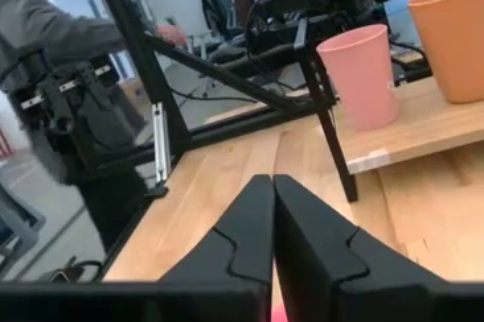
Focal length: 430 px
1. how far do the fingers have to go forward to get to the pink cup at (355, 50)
366mm
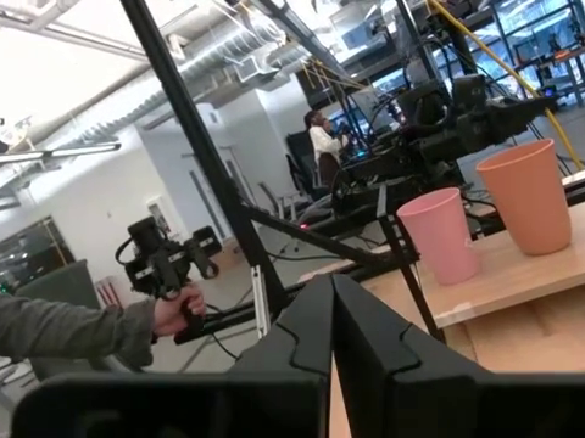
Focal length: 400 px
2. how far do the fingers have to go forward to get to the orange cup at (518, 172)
335mm
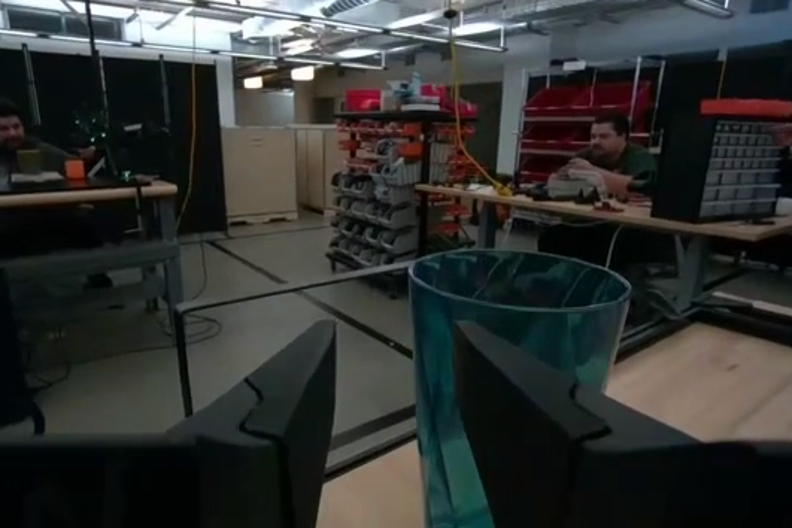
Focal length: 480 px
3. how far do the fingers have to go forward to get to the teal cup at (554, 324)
54mm
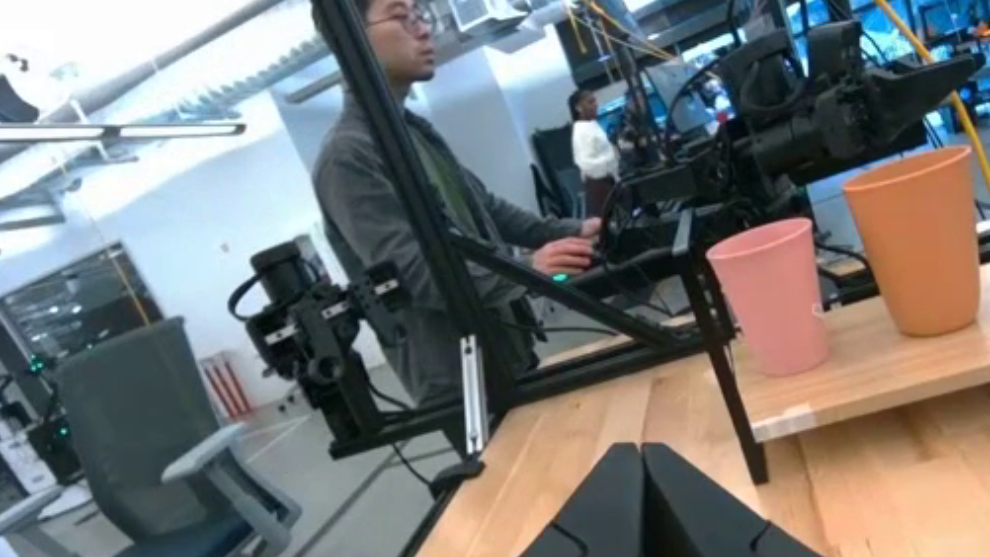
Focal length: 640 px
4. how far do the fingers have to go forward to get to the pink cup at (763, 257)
366mm
